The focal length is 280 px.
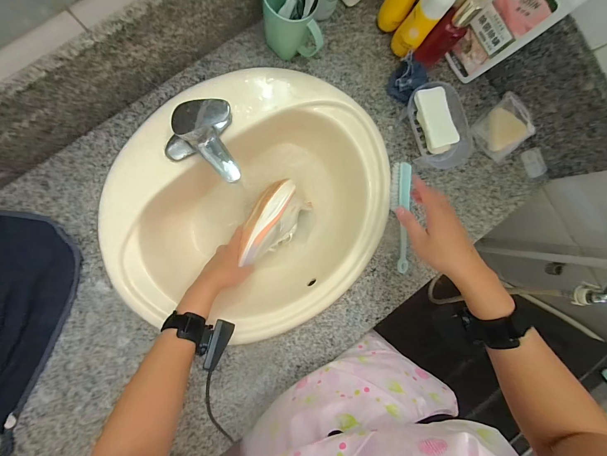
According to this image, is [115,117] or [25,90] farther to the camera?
[115,117]

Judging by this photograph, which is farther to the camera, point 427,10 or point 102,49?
point 427,10

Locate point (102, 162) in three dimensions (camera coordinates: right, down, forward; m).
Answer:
(-0.342, -0.112, 0.483)

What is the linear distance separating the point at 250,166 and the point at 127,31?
0.296 metres

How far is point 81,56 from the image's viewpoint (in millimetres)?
353

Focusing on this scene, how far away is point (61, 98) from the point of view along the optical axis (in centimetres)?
38.4

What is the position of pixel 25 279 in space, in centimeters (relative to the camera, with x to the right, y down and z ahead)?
(-45.9, 8.4, 46.8)

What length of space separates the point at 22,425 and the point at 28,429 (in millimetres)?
11

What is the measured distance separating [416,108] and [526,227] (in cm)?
51.4

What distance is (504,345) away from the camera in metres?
0.332

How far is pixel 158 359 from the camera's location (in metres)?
0.337

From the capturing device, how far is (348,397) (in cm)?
38.9

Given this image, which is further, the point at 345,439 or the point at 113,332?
the point at 113,332

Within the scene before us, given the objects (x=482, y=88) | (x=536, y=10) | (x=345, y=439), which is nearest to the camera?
(x=345, y=439)

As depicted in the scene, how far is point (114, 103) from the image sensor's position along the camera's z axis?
1.526 feet

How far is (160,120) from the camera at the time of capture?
48.3cm

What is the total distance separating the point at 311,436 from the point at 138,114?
560 millimetres

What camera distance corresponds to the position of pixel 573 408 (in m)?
0.299

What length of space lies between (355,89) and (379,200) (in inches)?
8.55

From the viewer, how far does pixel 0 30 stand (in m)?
0.287

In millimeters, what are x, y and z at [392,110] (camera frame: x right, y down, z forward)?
(174, -229, 556)

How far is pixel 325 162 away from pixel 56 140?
1.507 ft

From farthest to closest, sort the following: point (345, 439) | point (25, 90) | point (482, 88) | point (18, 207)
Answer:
point (482, 88) > point (18, 207) > point (25, 90) > point (345, 439)
